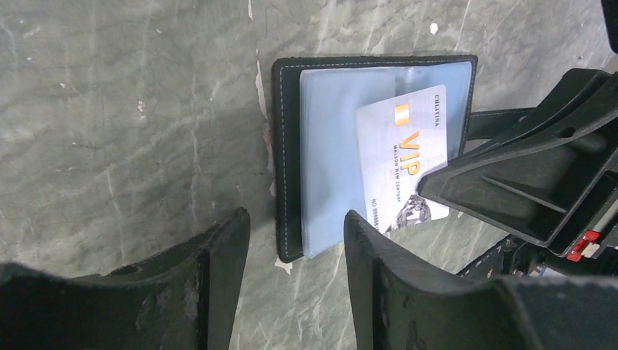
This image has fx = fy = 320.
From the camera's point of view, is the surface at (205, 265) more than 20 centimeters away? nope
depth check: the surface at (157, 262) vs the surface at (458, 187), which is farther surface at (458, 187)
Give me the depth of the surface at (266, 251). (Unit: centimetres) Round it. 17
